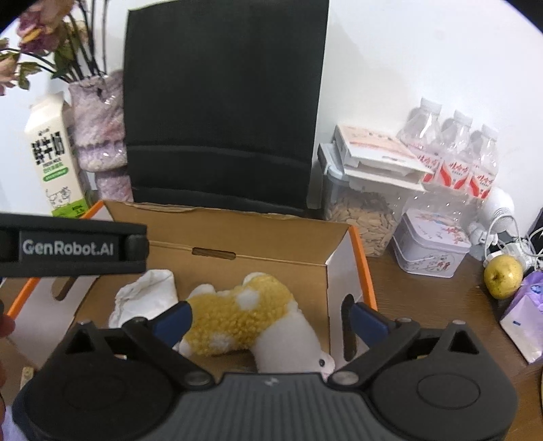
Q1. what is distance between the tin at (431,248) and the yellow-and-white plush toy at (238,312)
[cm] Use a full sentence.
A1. The actual distance between the tin at (431,248) and the yellow-and-white plush toy at (238,312) is close to 25.8 cm.

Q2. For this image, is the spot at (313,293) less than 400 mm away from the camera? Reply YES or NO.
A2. YES.

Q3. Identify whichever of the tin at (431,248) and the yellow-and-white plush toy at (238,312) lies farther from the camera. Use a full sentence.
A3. In terms of distance to the camera, between the tin at (431,248) and the yellow-and-white plush toy at (238,312) the larger belongs to the tin.

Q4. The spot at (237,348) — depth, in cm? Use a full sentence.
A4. Measured from the camera, the spot at (237,348) is 19.7 cm away.

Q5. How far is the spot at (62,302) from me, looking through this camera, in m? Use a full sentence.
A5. The distance between the lens and the spot at (62,302) is 0.205 m.

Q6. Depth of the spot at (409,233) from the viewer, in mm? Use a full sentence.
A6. Along the camera's viewing axis, the spot at (409,233) is 306 mm out.

